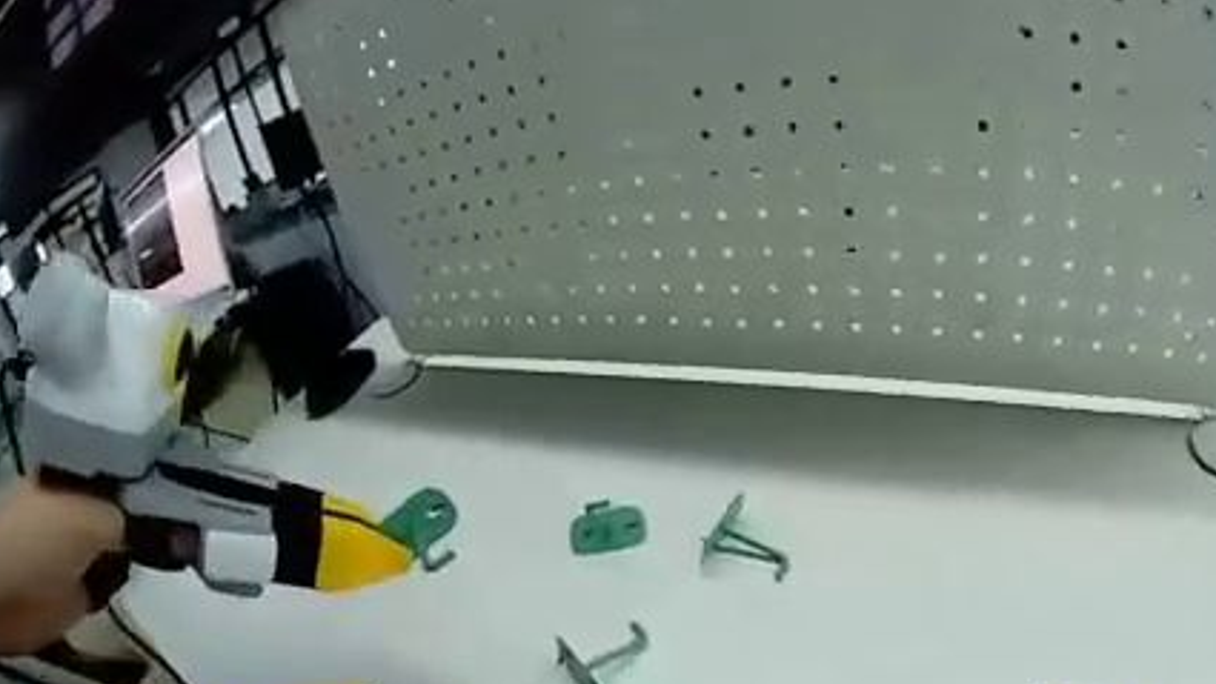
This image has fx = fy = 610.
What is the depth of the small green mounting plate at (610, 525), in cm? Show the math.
True span ≈ 4.4 cm
Edges: (570, 528), (645, 528)
Span in pixels = 645 - 570 = 75 px
Depth = focal length · true span / span in pixels = 610 · 4.4 / 75 = 35.8 cm
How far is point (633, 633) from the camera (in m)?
0.289
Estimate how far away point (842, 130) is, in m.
0.293
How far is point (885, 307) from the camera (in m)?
0.354
